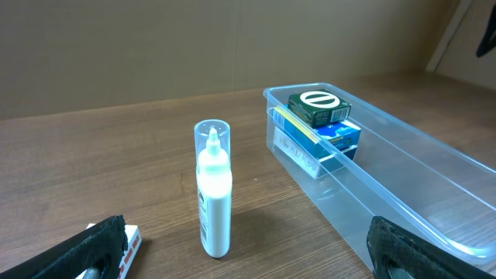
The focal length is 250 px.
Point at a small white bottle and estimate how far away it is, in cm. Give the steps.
Location: (212, 130)
Endpoints: (198, 189), (231, 188)
Apparent span = √((231 − 198)² + (189 − 188)²) = 33 px
True span ≈ 2.8 cm
Depth = focal length × true span / apparent span = 250 × 2.8 / 33 = 21.2 cm
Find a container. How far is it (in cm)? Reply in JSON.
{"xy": [411, 181], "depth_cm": 32.8}
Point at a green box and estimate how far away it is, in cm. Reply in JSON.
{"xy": [321, 108], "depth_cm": 33.7}
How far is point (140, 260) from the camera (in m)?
0.252
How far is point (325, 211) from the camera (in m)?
0.308
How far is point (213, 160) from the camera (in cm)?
20.3
